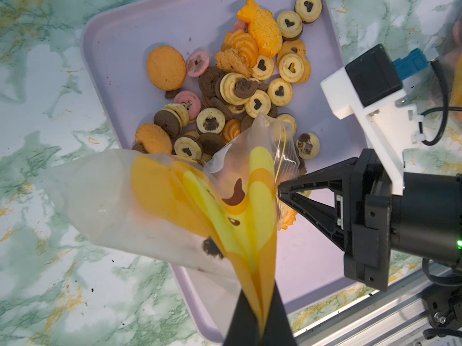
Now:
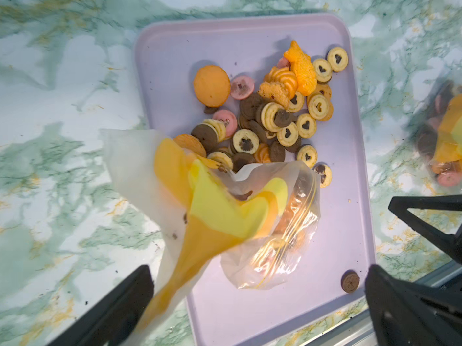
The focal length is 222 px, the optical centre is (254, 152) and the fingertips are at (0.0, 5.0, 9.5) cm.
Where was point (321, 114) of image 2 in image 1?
[295, 76]
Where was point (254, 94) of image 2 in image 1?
[212, 68]
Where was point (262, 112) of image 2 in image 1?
[220, 86]
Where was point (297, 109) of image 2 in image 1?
[268, 75]
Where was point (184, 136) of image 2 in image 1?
[146, 126]
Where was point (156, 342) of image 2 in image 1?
[161, 323]
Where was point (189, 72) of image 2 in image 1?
[142, 59]
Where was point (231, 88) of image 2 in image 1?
[187, 66]
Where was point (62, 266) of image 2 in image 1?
[66, 259]
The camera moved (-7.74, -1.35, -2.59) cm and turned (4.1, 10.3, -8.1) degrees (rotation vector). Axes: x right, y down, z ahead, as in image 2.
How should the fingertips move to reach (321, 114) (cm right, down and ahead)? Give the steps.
In image 1: (295, 76)
Lens distortion: small
Corrected for the turn = (295, 76) rotated by (-4.1, -10.3, 8.1) degrees = (263, 98)
Disparity in x = 263 - 321 = -58 px
Pixels from centre = 263 - 254 = 9 px
Depth = (focal length × move right - pixels from centre × move ahead) / disparity = (222 × (-7.74) - 9 × (-2.59)) / (-58) = (-1718.28 - (-23.31)) / (-58) = -1694.97 / (-58) = 29.2 cm
Right of the camera ≈ 8.9 cm
Down from the camera ≈ -4.7 cm
Offset = (right, down, depth) - fingertips = (8.9, -4.7, 29.2) - (0.0, 5.0, 9.5) = (8.9, -9.7, 19.7) cm
Between the fingers? no
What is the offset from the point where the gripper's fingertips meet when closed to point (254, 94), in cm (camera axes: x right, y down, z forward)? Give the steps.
In image 1: (212, 68)
Lens distortion: small
Corrected for the turn = (212, 68) rotated by (-4.1, -10.3, 8.1) degrees = (182, 74)
Disparity in x = 182 - 254 = -72 px
Pixels from centre = 182 - 254 = -72 px
Depth = (focal length × move right - pixels from centre × move ahead) / disparity = (222 × (-7.74) - (-72) × (-2.59)) / (-72) = (-1718.28 - 186.48) / (-72) = -1904.76 / (-72) = 26.5 cm
Right of the camera ≈ 0.1 cm
Down from the camera ≈ -6.5 cm
Offset = (right, down, depth) - fingertips = (0.1, -6.5, 26.5) - (0.0, 5.0, 9.5) = (0.1, -11.5, 17.0) cm
Between the fingers? no
